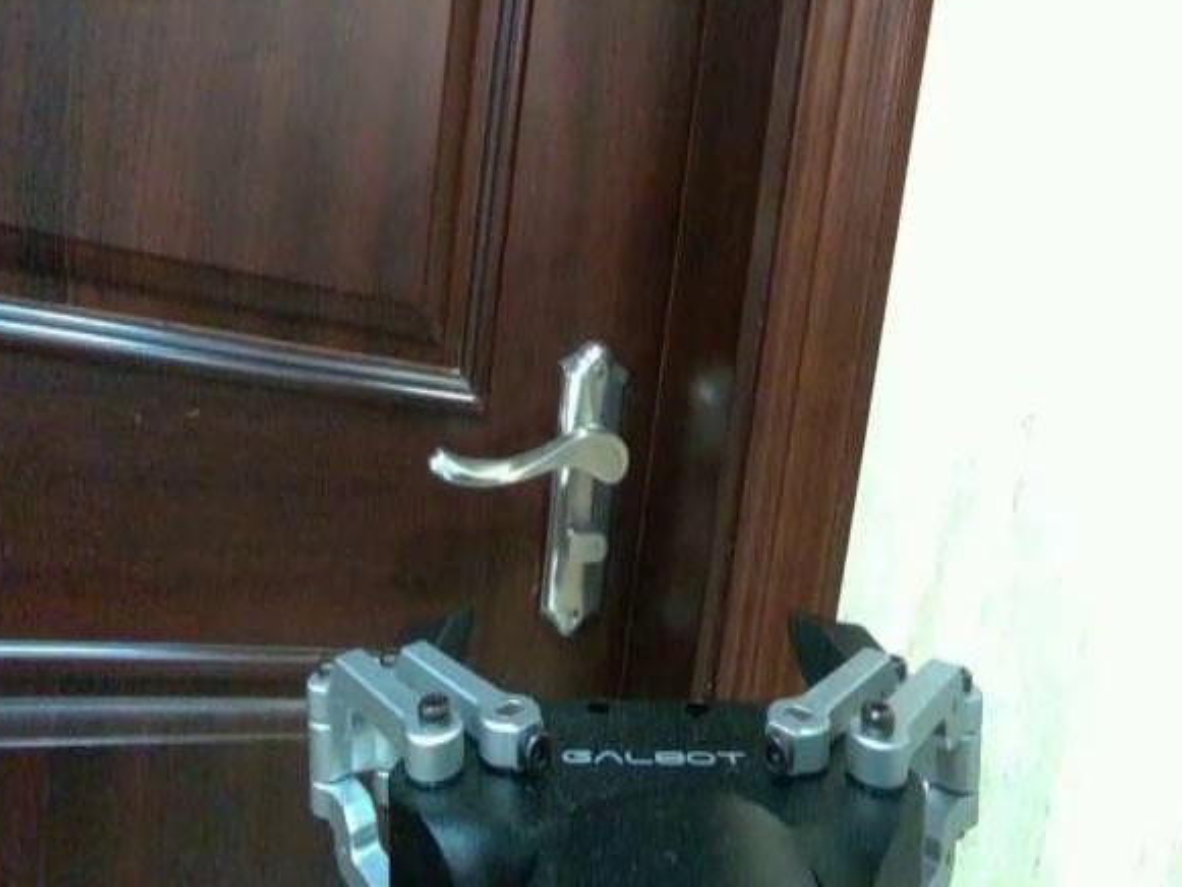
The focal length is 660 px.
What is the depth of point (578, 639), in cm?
44.3
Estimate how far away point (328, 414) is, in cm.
38.2
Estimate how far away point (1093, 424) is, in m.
0.446
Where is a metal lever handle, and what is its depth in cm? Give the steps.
Pixel: (593, 448)
Edges: (429, 460), (627, 453)
Size in pixels = √((627 − 429)² + (460 − 453)²) = 198 px
Physical size ≈ 11.4 cm
Distance from the camera = focal length × physical size ÷ size in pixels = 660 × 11.4 ÷ 198 = 38.0 cm
